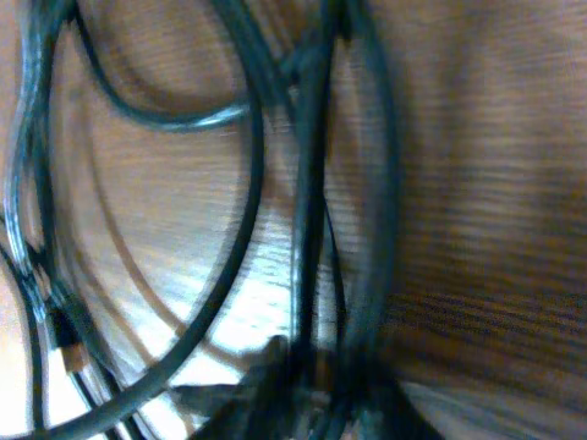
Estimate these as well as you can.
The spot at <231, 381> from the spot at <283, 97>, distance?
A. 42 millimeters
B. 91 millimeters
B
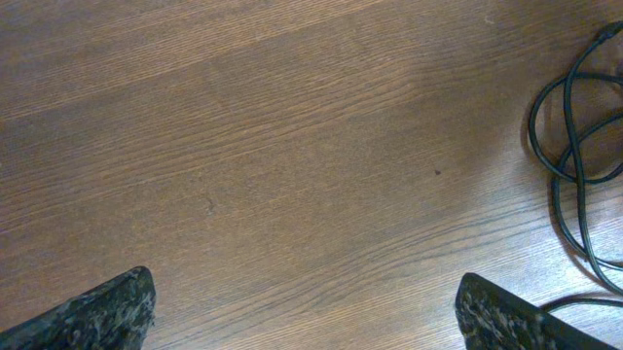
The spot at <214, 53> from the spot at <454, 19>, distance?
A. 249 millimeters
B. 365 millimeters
A
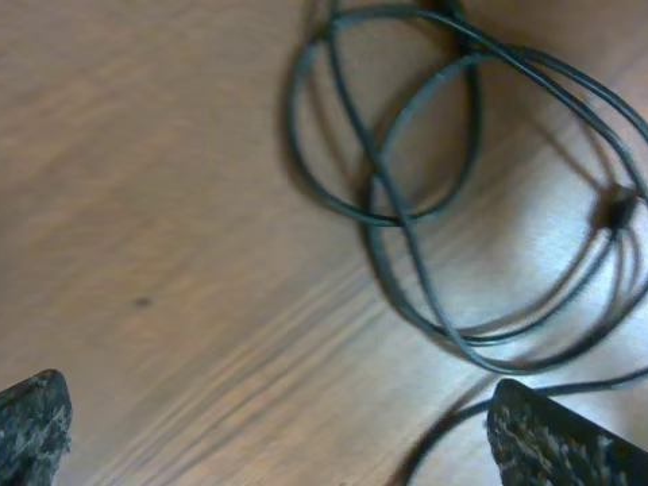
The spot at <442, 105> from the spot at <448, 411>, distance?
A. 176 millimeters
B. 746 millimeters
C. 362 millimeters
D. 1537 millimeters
A
